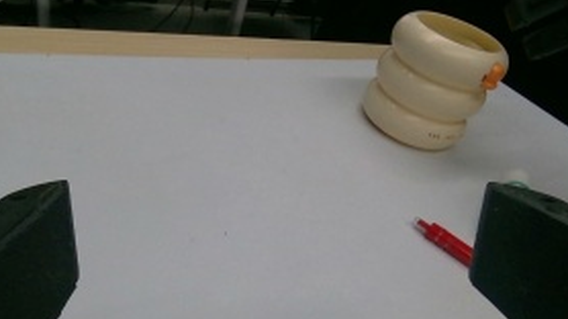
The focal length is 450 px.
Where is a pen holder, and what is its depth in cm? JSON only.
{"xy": [444, 62], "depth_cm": 36.1}
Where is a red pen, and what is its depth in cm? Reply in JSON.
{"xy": [454, 246], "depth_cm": 31.0}
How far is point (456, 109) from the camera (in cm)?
38.3
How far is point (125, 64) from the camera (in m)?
0.400
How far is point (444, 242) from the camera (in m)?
0.313
